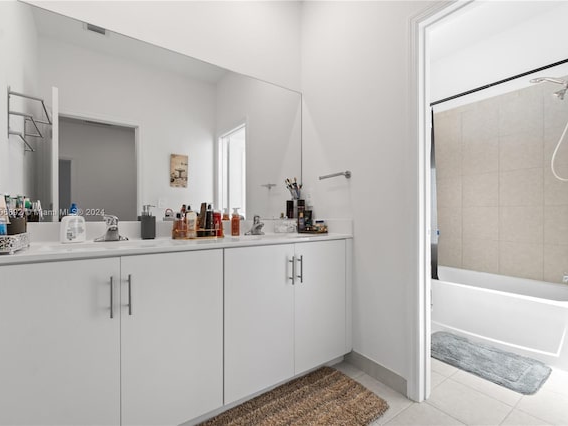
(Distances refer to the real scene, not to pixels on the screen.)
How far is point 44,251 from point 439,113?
11.7 ft

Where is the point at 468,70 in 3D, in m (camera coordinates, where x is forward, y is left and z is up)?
(2.73, -1.89, 1.45)

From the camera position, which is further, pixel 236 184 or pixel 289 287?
pixel 236 184

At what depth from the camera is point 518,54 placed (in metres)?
2.37

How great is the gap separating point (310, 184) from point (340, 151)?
1.22ft

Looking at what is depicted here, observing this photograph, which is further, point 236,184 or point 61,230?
point 236,184

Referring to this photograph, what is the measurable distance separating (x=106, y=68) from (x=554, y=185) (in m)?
3.35

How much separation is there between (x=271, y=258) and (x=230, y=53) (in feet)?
4.73

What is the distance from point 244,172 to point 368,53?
3.71 ft

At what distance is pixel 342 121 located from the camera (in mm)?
1895

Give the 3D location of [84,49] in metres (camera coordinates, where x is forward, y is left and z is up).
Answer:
(1.47, 1.02, 0.84)

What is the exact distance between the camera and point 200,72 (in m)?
1.81

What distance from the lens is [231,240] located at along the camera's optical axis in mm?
1487

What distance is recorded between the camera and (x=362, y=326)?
1771mm

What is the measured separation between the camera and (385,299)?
163cm

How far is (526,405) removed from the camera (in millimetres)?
1370

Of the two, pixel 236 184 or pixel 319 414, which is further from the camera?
pixel 236 184

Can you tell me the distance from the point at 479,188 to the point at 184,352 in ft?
9.75

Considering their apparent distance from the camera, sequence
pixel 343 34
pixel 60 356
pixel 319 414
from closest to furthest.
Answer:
pixel 60 356
pixel 319 414
pixel 343 34

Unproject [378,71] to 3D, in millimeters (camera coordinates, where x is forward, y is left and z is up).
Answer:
(1654, -578, 860)

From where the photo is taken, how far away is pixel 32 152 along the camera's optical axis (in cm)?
138

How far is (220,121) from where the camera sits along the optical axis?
1922mm

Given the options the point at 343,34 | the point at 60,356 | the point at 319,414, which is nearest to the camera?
the point at 60,356
